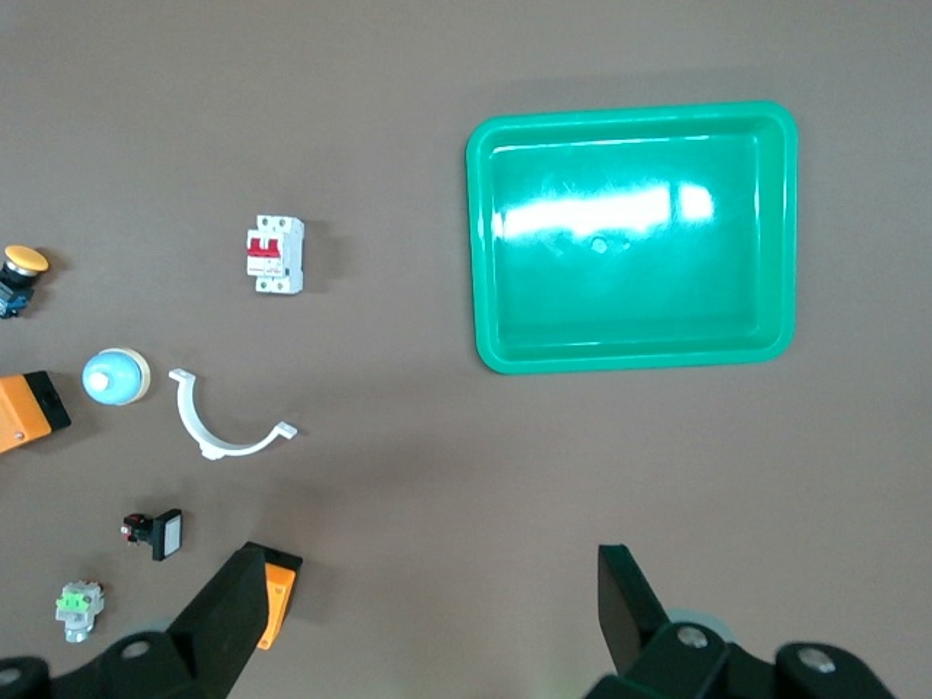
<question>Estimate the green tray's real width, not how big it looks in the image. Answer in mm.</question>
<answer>330mm.</answer>
